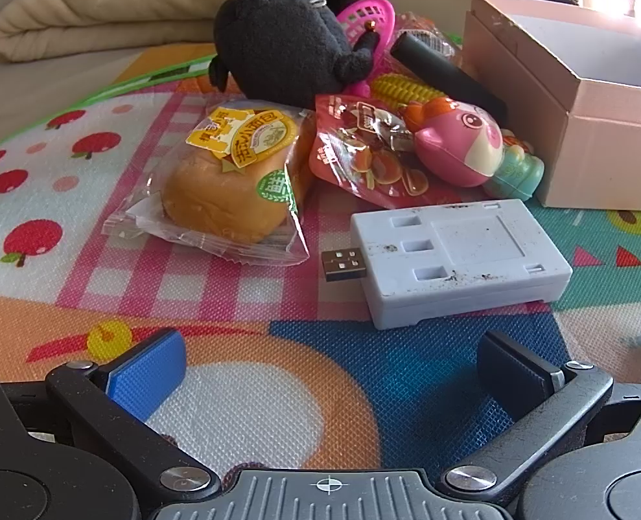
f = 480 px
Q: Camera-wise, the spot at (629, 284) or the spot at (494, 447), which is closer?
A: spot at (494, 447)
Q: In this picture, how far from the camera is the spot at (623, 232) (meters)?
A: 0.207
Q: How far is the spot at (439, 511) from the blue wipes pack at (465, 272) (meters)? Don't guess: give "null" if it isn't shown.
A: null
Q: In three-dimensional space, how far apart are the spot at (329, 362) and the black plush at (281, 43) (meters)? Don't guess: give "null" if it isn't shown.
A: 0.177
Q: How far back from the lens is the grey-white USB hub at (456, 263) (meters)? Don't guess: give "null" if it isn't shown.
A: 0.167
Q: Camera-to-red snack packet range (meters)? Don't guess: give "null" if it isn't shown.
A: 0.207
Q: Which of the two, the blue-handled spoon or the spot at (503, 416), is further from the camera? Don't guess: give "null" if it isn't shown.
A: null
